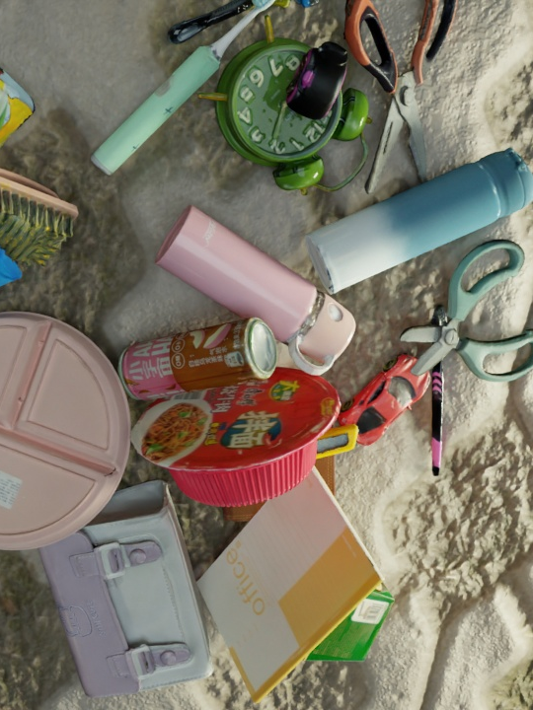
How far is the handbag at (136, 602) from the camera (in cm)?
92.5
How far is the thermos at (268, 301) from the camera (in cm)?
86.1
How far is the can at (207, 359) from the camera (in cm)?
84.8
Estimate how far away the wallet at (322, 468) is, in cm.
93.8
